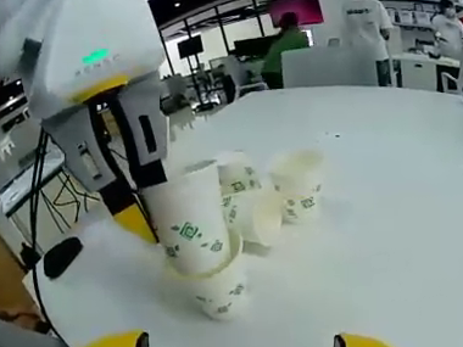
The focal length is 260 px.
(1) If the photo were rotated 90 degrees clockwise, would the paper cup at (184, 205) appear below or above the people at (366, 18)?
Solution: Above.
(2) If the people and the paper cup swapped places, would the people look smaller to the camera afterward?
Solution: No.
(3) If this picture were rotated 180 degrees, would the people end up to the left or right of the paper cup?
Solution: Left.
(4) If a second camera were placed far out along the first camera's view direction, facing back at it, which object would it see as more distant, the people or the paper cup?
Solution: The paper cup.
